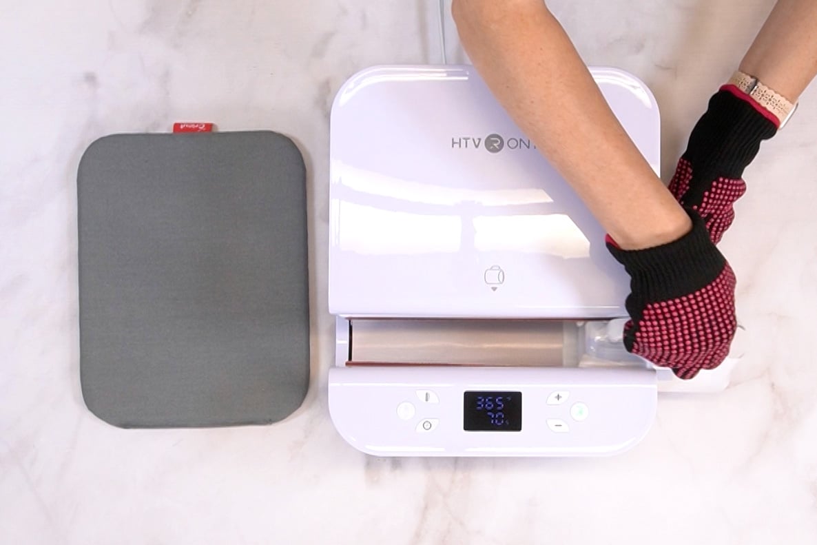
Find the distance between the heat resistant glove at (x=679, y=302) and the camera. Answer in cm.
85.2
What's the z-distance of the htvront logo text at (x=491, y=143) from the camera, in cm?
90.5
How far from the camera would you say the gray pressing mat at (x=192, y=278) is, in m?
0.995
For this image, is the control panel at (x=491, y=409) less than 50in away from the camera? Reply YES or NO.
YES
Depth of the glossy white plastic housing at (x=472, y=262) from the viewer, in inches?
35.2
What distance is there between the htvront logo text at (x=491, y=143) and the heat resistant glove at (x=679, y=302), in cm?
19.6
